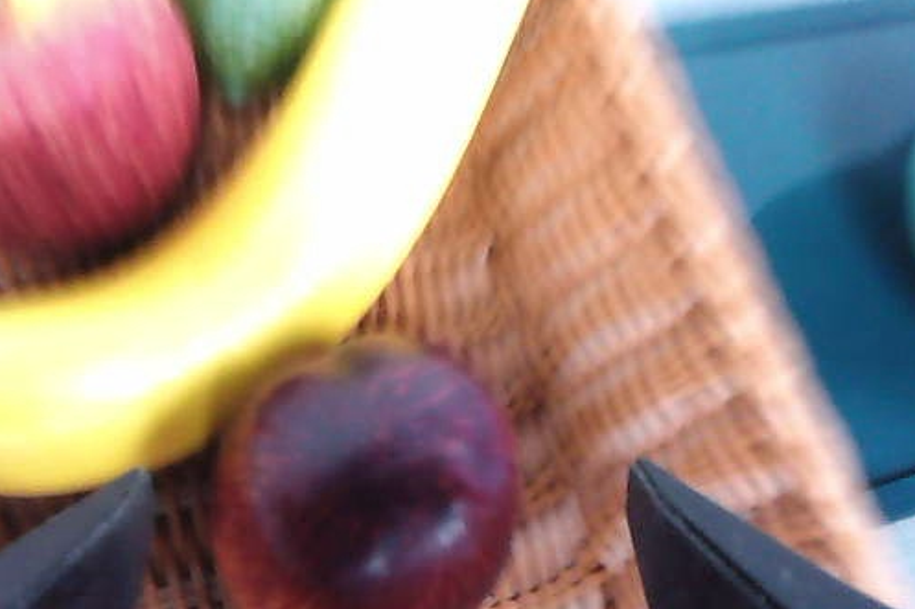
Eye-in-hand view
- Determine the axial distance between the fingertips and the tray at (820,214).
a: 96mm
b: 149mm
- b: 149mm
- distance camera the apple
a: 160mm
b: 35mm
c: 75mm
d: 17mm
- a: 160mm
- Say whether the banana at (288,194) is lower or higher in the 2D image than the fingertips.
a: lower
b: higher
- b: higher
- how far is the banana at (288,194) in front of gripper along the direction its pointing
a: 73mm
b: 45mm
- a: 73mm
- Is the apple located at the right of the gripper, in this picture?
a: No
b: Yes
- a: No
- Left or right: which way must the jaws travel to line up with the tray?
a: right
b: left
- a: right
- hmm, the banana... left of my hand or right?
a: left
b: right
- a: left
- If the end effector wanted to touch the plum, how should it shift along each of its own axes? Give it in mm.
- 6mm left, 12mm down, 14mm forward
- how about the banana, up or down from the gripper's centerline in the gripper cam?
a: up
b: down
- a: up
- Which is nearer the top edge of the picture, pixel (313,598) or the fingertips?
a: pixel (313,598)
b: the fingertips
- b: the fingertips
